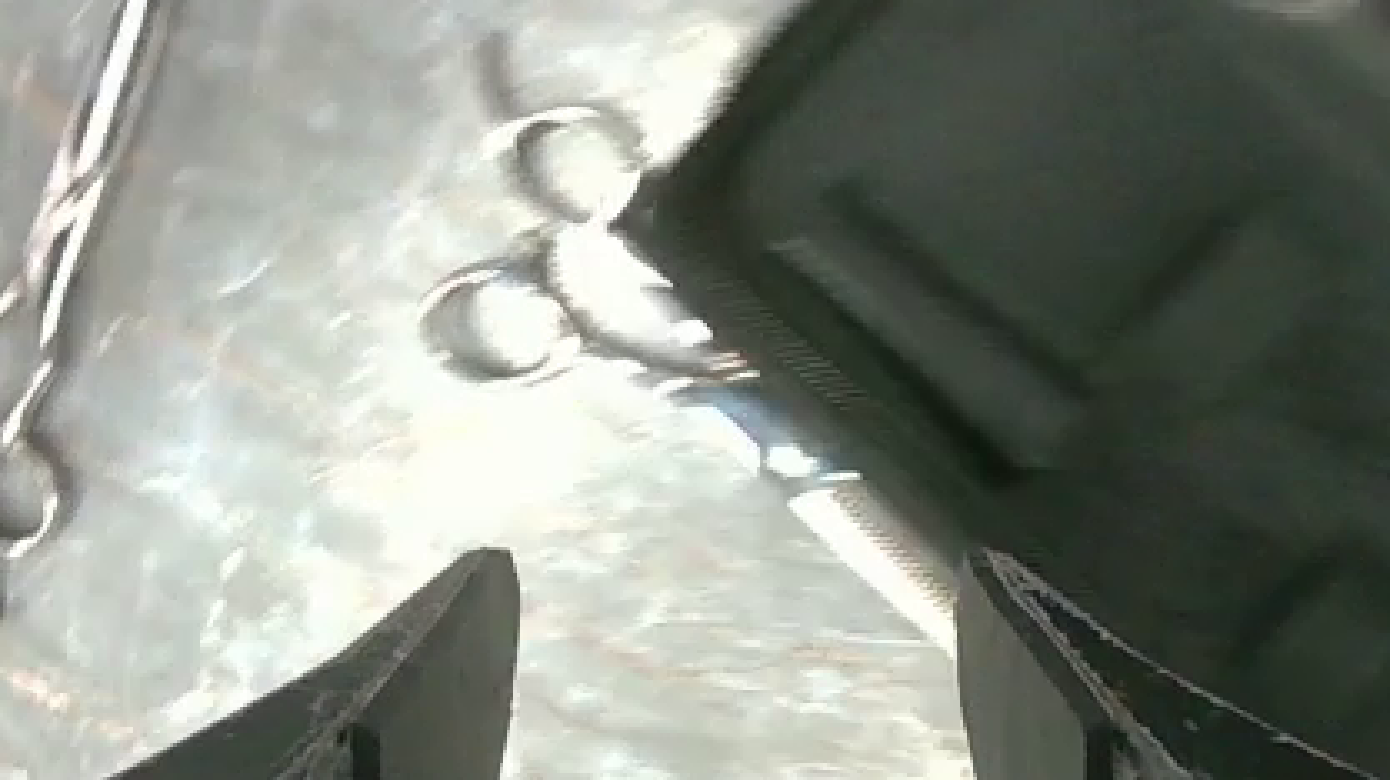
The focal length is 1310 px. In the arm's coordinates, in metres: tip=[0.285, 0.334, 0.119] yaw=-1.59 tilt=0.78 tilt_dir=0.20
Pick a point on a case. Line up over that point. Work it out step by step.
Case: pixel (1275, 215)
Where the gripper would land: (843, 465)
Gap right in the image ~ 0.072 m
Gap up in the image ~ 0.044 m
Image right, in the arm's axes = (cos(yaw), sin(yaw)) = (cos(-1.59), sin(-1.59)) = (-0.019, -1.000)
Image up, in the arm's axes = (-sin(yaw), cos(yaw)) = (1.000, -0.019)
Move = gap right * image right + gap up * image up = 0.072 * (-0.019, -1.000) + 0.044 * (1.000, -0.019) = (0.043, -0.073) m
Target = tip + move = (0.285, 0.334) + (0.043, -0.073) = (0.328, 0.261) m
Distance to move = sqrt(0.043**2 + (-0.073)**2) = 0.085 m
Lined up already (within 0.02 m)? 0.085 >= 0.02, so no
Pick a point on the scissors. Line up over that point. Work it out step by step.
Scissors: pixel (105, 115)
Where the gripper would land: (843, 465)
Gap right in the image ~ -0.156 m
Gap up in the image ~ 0.068 m
Image right, in the arm's axes = (cos(yaw), sin(yaw)) = (cos(-1.59), sin(-1.59)) = (-0.019, -1.000)
Image up, in the arm's axes = (-sin(yaw), cos(yaw)) = (1.000, -0.019)
Move = gap right * image right + gap up * image up = -0.156 * (-0.019, -1.000) + 0.068 * (1.000, -0.019) = (0.071, 0.155) m
Target = tip + move = (0.285, 0.334) + (0.071, 0.155) = (0.356, 0.489) m
Distance to move = sqrt(0.071**2 + 0.155**2) = 0.170 m
Lined up already (within 0.02 m)? 0.170 >= 0.02, so no
